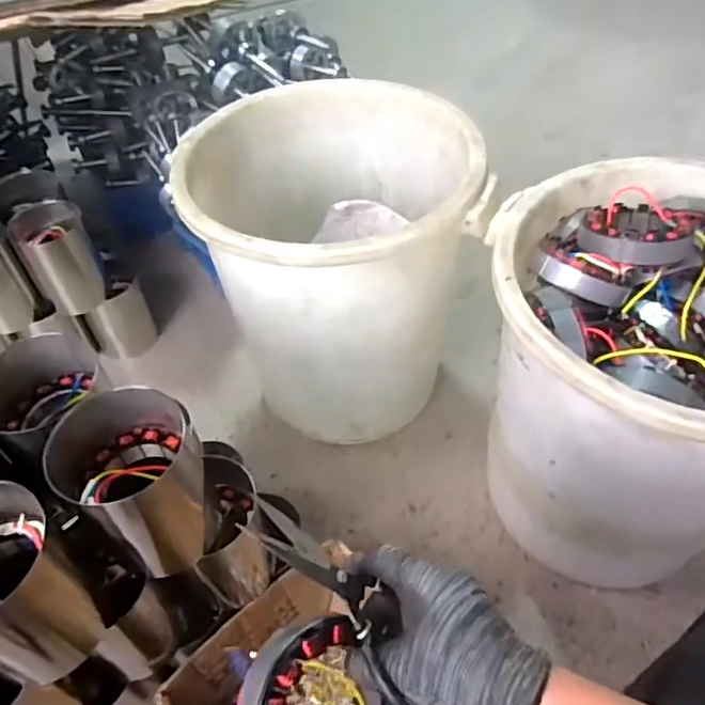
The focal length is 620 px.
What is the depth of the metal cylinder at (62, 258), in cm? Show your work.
Edge pixels: (35, 202), (79, 315)
Real size ≈ 21.7 cm
Size in pixels = √((79 - 35)² + (315 - 202)²) = 121 px
Depth = focal length × real size / size in pixels = 620 × 21.7 / 121 = 111.2 cm
